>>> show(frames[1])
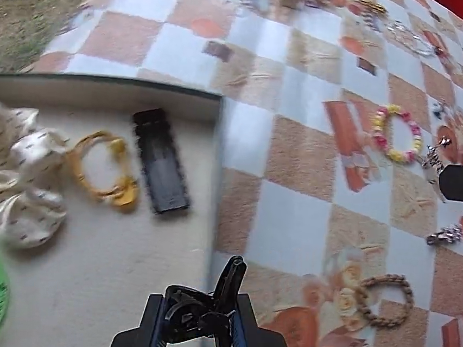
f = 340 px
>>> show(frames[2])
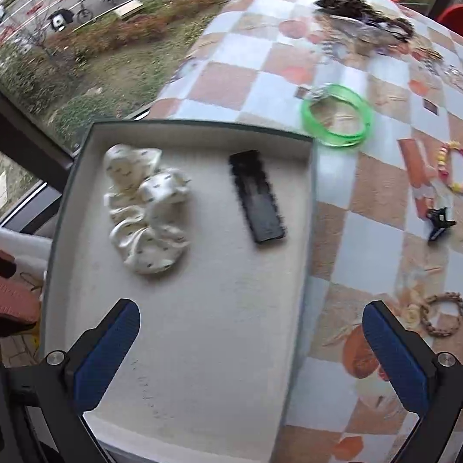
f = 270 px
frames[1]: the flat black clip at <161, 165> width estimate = 2.8 centimeters
